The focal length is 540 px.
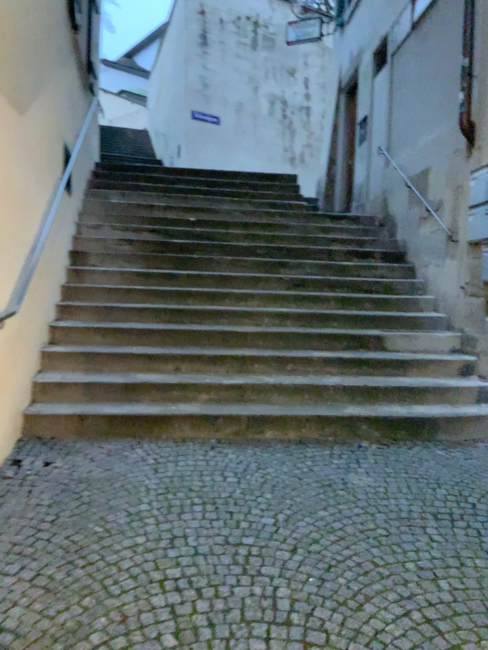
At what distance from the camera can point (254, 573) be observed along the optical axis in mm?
2119

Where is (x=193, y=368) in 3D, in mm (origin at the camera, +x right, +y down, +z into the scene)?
(-386, 390, 4184)

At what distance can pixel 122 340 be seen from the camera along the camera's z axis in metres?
4.39

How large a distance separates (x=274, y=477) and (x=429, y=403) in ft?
5.28

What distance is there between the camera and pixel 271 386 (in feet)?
13.5

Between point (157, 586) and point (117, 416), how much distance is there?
187cm

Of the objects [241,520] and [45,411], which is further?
[45,411]

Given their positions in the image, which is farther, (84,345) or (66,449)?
(84,345)

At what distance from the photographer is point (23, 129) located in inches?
113

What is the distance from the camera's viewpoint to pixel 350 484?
3020mm

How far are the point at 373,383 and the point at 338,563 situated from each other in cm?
213

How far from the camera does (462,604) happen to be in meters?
2.00

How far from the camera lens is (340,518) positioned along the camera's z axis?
8.61ft

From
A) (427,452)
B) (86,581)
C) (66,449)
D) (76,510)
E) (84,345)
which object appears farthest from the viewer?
(84,345)

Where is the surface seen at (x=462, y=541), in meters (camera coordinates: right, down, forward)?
(0.99, 1.01, 2.44)

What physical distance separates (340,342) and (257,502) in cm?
216

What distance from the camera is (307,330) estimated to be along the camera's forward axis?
4.77 m

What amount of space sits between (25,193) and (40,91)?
832 mm

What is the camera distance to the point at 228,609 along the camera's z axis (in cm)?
191

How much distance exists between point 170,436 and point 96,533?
1.33 metres

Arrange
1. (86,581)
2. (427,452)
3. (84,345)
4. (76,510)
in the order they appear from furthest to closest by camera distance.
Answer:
1. (84,345)
2. (427,452)
3. (76,510)
4. (86,581)

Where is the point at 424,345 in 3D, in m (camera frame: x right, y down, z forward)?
(1.55, 0.24, 4.62)
